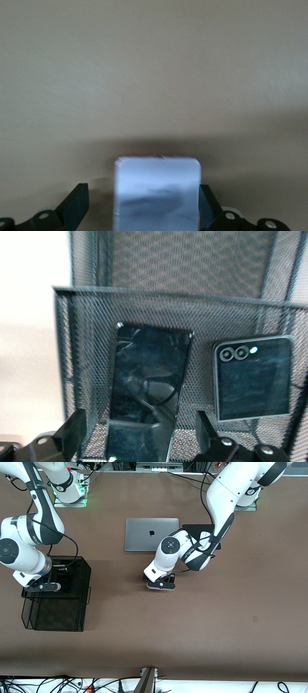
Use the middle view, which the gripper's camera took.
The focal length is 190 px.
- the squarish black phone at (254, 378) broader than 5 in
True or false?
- False.
